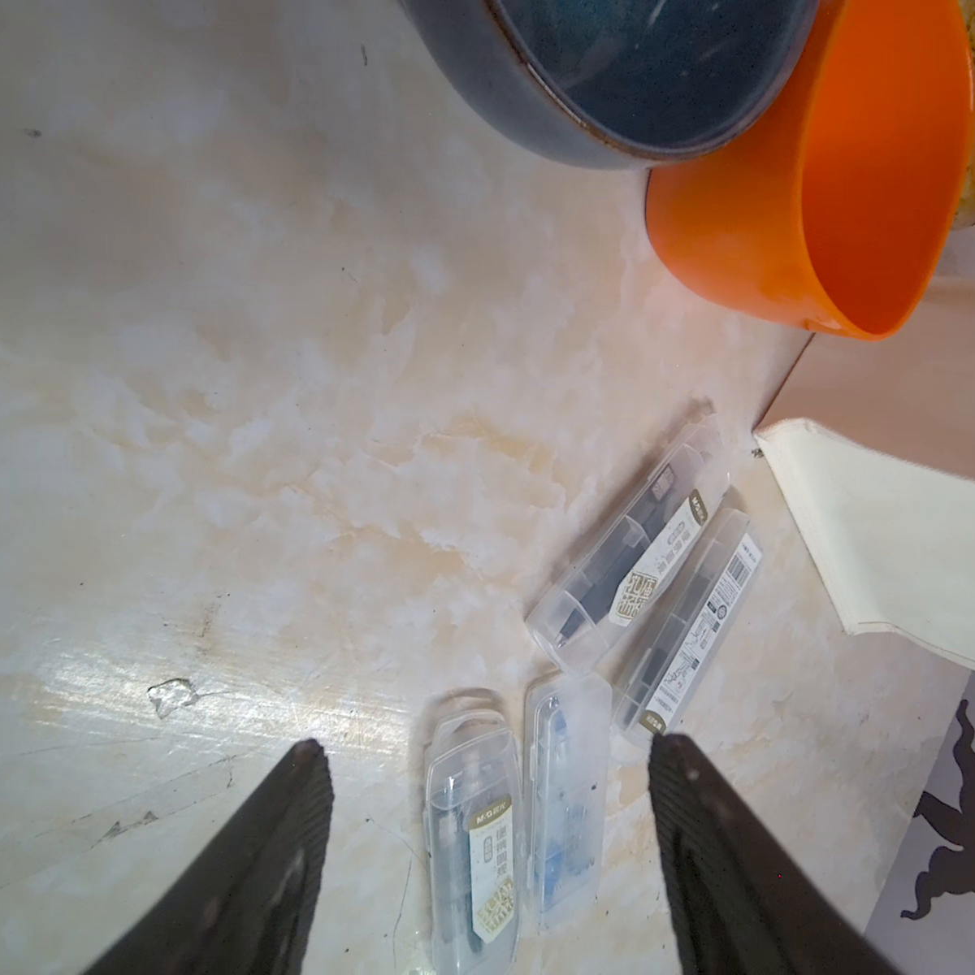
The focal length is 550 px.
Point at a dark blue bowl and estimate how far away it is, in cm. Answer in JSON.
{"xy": [545, 75], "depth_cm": 12.3}
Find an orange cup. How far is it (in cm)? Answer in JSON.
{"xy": [799, 225], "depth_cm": 16.9}
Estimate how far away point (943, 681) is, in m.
0.586
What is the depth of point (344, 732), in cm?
20.9
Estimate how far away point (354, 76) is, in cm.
16.3
